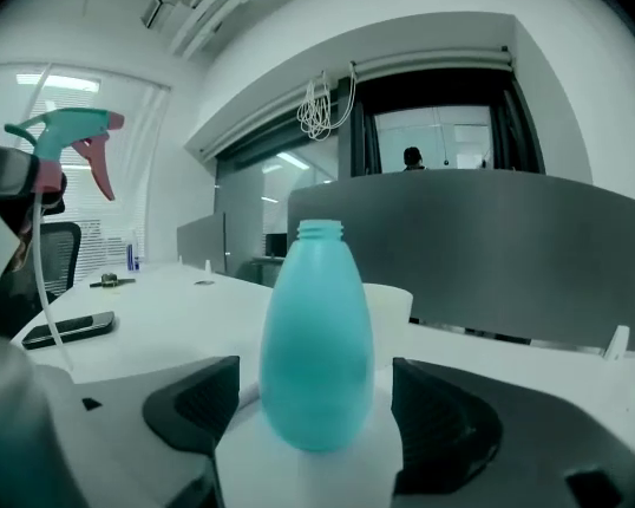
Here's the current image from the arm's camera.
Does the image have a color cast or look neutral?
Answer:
Slight cool green-teal cast
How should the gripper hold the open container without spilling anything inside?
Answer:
Grip gently mid-body, keep upright
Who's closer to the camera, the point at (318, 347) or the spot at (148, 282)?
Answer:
The point at (318, 347)
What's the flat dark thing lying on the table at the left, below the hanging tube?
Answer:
It looks like a smartphone lying flat on the table.
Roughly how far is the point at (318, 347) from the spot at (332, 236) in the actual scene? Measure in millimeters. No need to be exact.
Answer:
56 millimeters
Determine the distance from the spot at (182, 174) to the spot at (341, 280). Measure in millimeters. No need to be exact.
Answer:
1754 millimeters
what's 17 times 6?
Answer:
17 times 6 is 102.
